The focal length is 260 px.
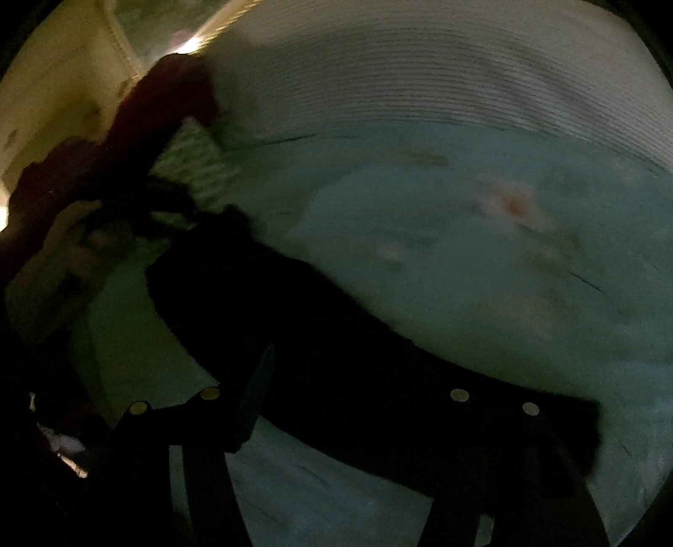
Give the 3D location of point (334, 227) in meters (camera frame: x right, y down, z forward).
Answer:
(-0.002, -0.066, 0.332)

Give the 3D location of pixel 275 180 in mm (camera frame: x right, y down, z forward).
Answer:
(-110, -180, 441)

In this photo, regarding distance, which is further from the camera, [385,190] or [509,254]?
[385,190]

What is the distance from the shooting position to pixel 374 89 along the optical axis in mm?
351

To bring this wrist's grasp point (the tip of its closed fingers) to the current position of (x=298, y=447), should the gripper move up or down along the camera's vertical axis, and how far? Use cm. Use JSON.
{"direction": "down", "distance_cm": 11.6}

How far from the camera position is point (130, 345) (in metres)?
0.35

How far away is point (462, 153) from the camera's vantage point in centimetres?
28.7

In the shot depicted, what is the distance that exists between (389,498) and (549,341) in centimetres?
18.8

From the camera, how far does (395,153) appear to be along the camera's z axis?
1.093 ft

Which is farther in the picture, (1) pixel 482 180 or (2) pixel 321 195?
(2) pixel 321 195

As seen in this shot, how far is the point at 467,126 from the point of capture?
306mm

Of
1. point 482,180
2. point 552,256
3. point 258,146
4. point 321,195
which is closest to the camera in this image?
point 552,256

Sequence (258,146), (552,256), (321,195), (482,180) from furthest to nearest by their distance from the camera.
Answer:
(258,146) > (321,195) > (482,180) > (552,256)

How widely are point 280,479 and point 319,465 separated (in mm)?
42

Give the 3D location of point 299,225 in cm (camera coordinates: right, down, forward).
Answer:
(-5.2, -7.7, 36.3)

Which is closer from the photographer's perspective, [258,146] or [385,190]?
[385,190]

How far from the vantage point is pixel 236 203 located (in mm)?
467

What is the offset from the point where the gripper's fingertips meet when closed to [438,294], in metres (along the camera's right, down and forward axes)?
(0.098, -0.022, 0.109)

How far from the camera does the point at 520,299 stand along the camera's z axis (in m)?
0.20

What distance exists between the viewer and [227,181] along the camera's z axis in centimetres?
52.1

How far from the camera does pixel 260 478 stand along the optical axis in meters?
0.18

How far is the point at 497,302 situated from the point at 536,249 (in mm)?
83

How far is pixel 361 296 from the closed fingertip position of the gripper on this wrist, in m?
0.15

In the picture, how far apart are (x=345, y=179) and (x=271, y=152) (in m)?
0.24

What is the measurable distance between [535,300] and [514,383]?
0.08 metres

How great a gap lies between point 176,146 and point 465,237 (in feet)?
1.91

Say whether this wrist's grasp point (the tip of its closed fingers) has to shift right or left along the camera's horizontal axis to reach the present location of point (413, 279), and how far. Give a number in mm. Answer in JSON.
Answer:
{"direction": "right", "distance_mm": 78}
